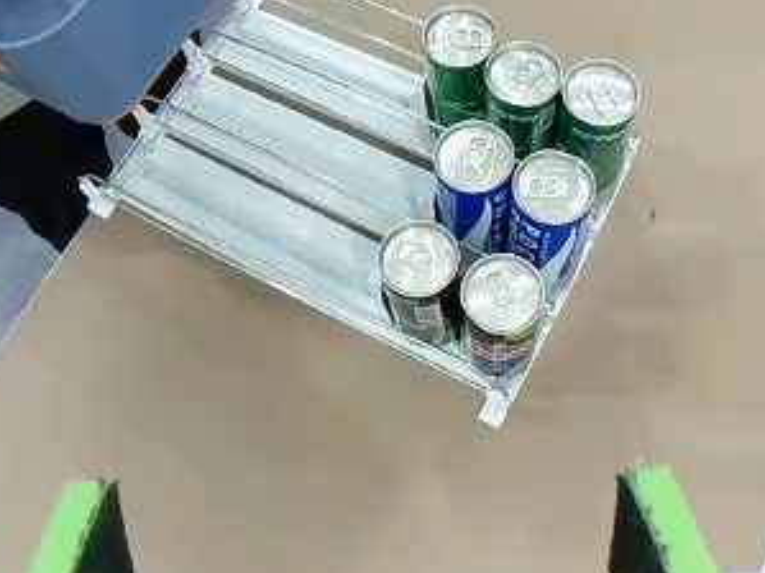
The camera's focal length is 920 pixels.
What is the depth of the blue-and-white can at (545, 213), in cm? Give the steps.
Real size ≈ 4.7 cm
Edge pixels: (514, 203), (584, 227)
Size in pixels = √((584 − 514)² + (227 − 203)²) = 74 px
Depth = focal length × real size ÷ size in pixels = 920 × 4.7 ÷ 74 = 58.4 cm
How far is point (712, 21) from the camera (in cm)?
76.8
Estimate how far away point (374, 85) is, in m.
0.766
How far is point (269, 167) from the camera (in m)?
0.744
